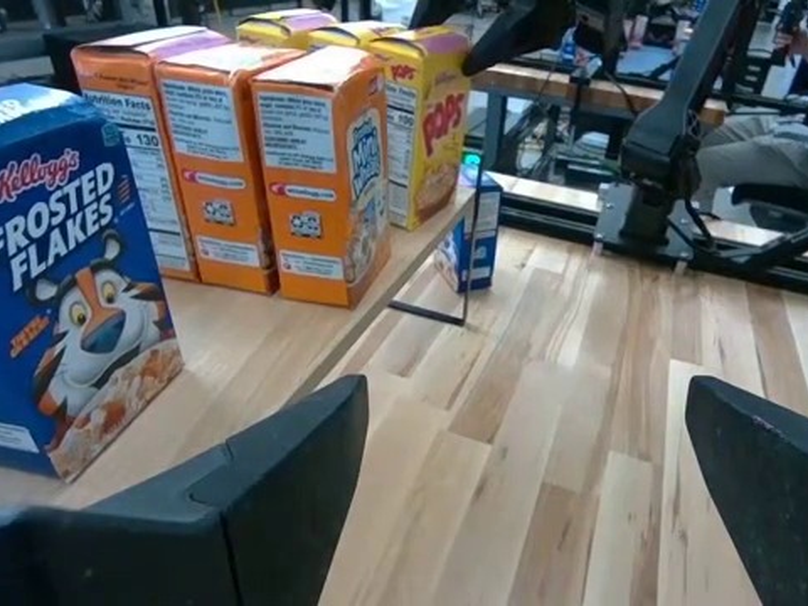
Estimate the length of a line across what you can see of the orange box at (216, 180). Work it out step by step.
True size: about 12.7 cm
Edges: (205, 281), (231, 45)
Apparent size = sqrt((231 - 205)^2 + (281 - 45)^2) = 237 px
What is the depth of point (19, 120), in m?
0.164
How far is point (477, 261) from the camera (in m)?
0.591
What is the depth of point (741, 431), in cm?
8.8
